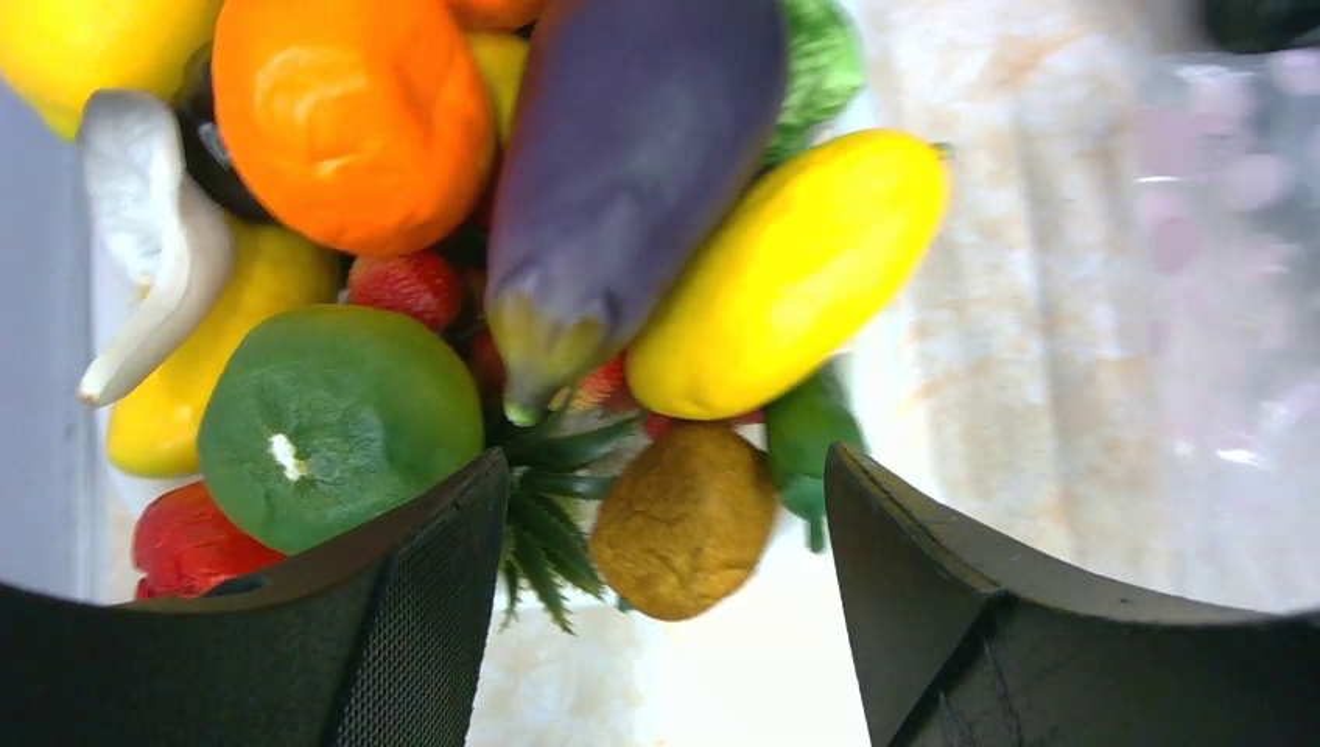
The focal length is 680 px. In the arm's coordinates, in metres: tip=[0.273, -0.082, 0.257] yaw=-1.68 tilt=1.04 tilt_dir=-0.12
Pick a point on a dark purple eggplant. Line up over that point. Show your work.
Dark purple eggplant: pixel (657, 73)
Spot straight below the gripper: (667, 468)
Gap right in the picture ≈ -0.004 m
Gap up in the picture ≈ 0.100 m
Picture right, in the arm's axes = (cos(yaw), sin(yaw)) = (cos(-1.68), sin(-1.68)) = (-0.109, -0.994)
Picture up, in the arm's axes = (-sin(yaw), cos(yaw)) = (0.994, -0.109)
Move = gap right * picture right + gap up * picture up = -0.004 * (-0.109, -0.994) + 0.100 * (0.994, -0.109) = (0.100, -0.007) m
Target = tip + move = (0.273, -0.082) + (0.100, -0.007) = (0.373, -0.089) m
Distance to move = sqrt(0.100^2 + (-0.007)^2) = 0.100 m
Already lined up (within 0.02 m)? 0.100 >= 0.02, so no
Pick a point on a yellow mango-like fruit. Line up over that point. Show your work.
Yellow mango-like fruit: pixel (813, 252)
Spot straight below the gripper: (667, 468)
Gap right in the picture ≈ 0.041 m
Gap up in the picture ≈ 0.061 m
Picture right, in the arm's axes = (cos(yaw), sin(yaw)) = (cos(-1.68), sin(-1.68)) = (-0.109, -0.994)
Picture up, in the arm's axes = (-sin(yaw), cos(yaw)) = (0.994, -0.109)
Move = gap right * picture right + gap up * picture up = 0.041 * (-0.109, -0.994) + 0.061 * (0.994, -0.109) = (0.056, -0.047) m
Target = tip + move = (0.273, -0.082) + (0.056, -0.047) = (0.329, -0.129) m
Distance to move = sqrt(0.056^2 + (-0.047)^2) = 0.073 m
Already lined up (within 0.02 m)? 0.073 >= 0.02, so no
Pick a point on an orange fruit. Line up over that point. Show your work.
Orange fruit: pixel (355, 115)
Spot straight below the gripper: (667, 468)
Gap right in the picture ≈ -0.082 m
Gap up in the picture ≈ 0.089 m
Picture right, in the arm's axes = (cos(yaw), sin(yaw)) = (cos(-1.68), sin(-1.68)) = (-0.109, -0.994)
Picture up, in the arm's axes = (-sin(yaw), cos(yaw)) = (0.994, -0.109)
Move = gap right * picture right + gap up * picture up = -0.082 * (-0.109, -0.994) + 0.089 * (0.994, -0.109) = (0.097, 0.072) m
Target = tip + move = (0.273, -0.082) + (0.097, 0.072) = (0.370, -0.010) m
Distance to move = sqrt(0.097^2 + 0.072^2) = 0.121 m
Already lined up (within 0.02 m)? 0.121 >= 0.02, so no
